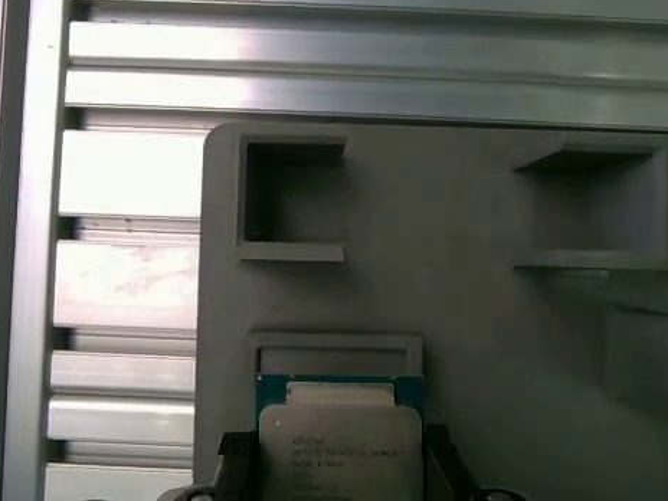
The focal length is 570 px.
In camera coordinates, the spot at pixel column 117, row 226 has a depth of 20.4 cm.
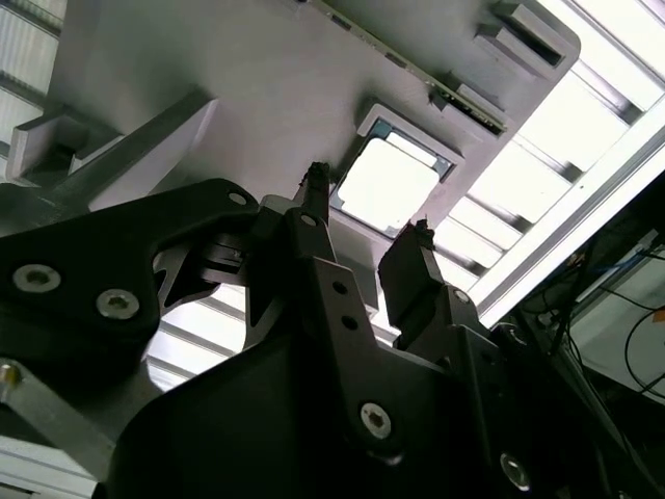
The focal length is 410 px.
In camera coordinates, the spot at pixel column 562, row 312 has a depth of 108.3 cm.
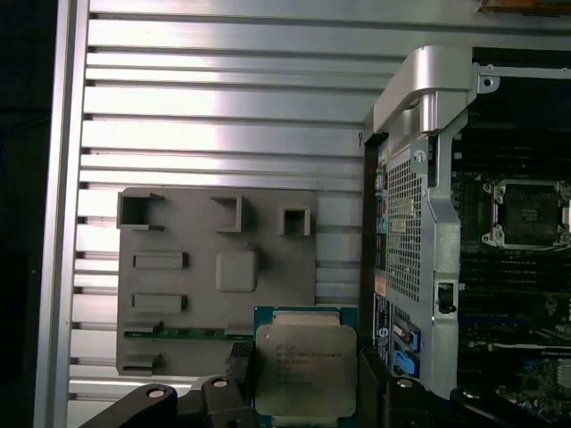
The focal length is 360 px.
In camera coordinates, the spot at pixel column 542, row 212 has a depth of 37.7 cm.
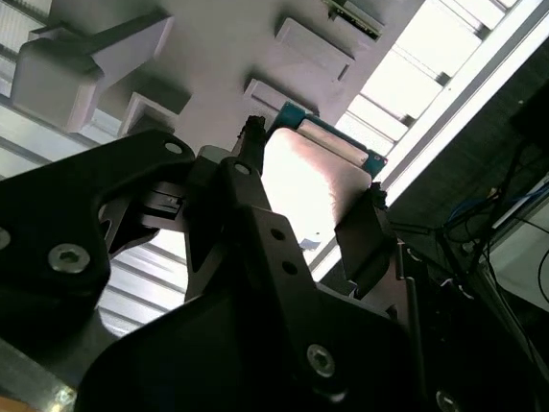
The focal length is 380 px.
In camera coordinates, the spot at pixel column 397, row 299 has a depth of 9.6 cm.
